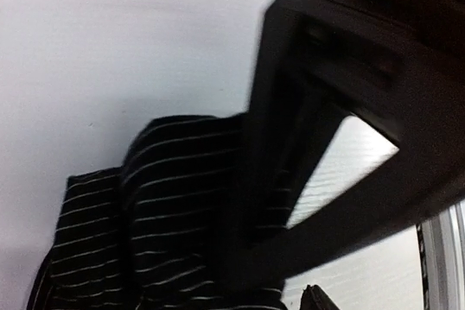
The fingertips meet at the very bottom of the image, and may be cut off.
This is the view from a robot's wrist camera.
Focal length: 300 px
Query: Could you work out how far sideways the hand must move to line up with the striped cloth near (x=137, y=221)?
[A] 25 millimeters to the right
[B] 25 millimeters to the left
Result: B
